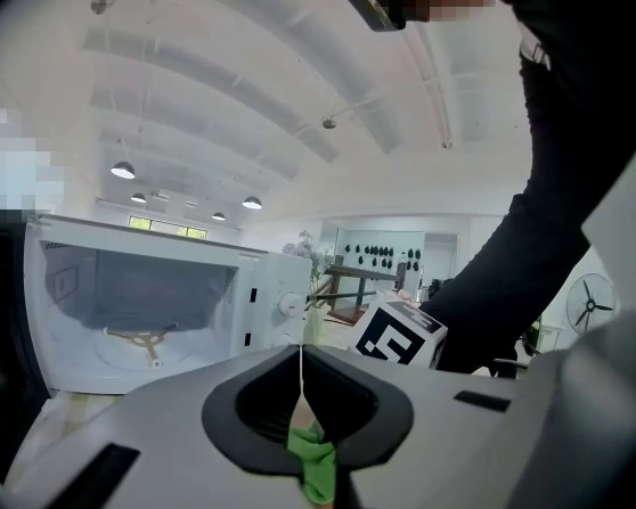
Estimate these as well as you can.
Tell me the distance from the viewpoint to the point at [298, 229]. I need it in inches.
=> Depth: 182.6 inches.
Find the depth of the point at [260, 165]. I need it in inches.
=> It's 159.6 inches away.
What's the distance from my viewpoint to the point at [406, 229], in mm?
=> 4470 millimeters, roughly.
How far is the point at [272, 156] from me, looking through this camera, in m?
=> I'd estimate 3.804 meters.
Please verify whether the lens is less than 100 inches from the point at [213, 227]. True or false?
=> false
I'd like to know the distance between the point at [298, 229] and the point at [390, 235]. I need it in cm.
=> They're about 257.6 centimeters apart.
